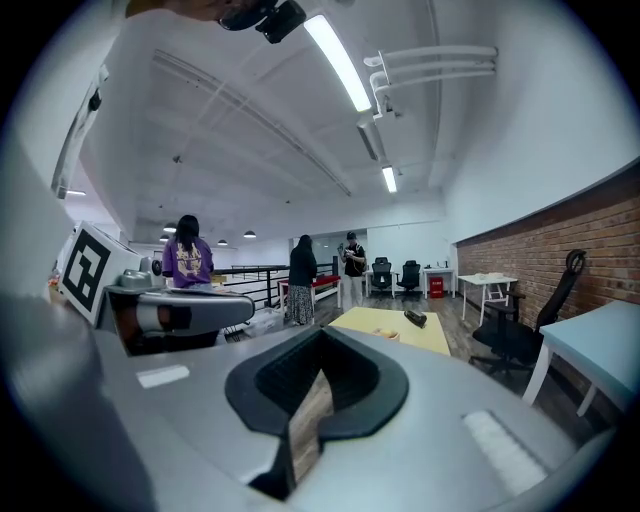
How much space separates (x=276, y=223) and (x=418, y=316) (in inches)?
257.79

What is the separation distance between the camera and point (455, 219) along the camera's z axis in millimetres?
2988

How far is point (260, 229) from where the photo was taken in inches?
257.83

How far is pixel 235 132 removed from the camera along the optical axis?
2.246 metres

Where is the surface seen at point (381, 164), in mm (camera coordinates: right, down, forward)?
(1428, -2199, 3277)

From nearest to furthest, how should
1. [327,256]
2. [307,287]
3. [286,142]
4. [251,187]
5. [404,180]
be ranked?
[307,287] < [286,142] < [404,180] < [251,187] < [327,256]

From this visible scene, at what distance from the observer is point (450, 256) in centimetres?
352.9

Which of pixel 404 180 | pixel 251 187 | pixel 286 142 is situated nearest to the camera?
pixel 286 142

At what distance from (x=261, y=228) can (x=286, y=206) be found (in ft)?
5.002

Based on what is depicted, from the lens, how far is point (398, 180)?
372.1 cm

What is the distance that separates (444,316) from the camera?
2192 millimetres

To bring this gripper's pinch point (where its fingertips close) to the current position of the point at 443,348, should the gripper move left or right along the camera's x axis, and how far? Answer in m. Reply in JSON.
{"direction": "right", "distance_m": 0.495}

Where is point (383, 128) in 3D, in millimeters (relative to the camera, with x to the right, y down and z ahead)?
(809, -1691, 1614)

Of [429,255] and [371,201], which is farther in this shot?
[371,201]

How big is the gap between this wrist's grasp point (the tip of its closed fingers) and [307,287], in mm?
2146

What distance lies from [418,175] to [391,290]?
3.372 meters

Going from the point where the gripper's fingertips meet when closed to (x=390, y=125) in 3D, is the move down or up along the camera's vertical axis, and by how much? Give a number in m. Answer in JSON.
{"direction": "up", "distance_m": 1.754}

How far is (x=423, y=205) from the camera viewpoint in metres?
4.045

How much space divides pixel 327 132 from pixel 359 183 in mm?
2199

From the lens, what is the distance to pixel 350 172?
3.818 meters

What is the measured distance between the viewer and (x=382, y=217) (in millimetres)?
4699

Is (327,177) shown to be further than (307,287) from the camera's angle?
Yes

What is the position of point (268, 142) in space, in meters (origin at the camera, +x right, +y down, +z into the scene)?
(-1.170, -2.358, 2.674)

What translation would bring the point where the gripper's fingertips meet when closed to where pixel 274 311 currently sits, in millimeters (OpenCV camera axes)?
(-911, 1035, 2534)

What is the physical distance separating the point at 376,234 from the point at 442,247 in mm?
2082

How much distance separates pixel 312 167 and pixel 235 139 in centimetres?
198.3

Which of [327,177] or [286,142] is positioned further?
[327,177]
